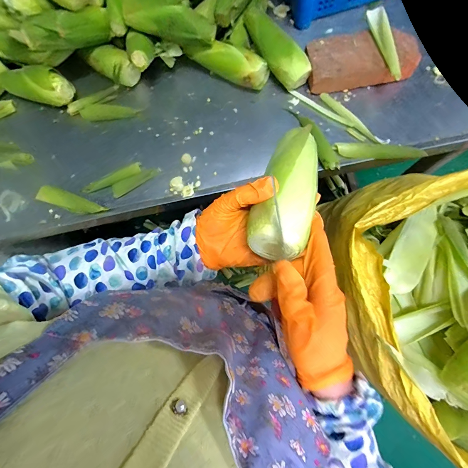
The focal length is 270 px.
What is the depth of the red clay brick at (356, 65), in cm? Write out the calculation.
Edges: (310, 74), (421, 55)
Physical size ≈ 25.5 cm
Size in pixels = √((421 - 310)² + (74 - 55)²) = 113 px
Distance = focal length × physical size / size in pixels = 270 × 25.5 / 113 = 60.9 cm
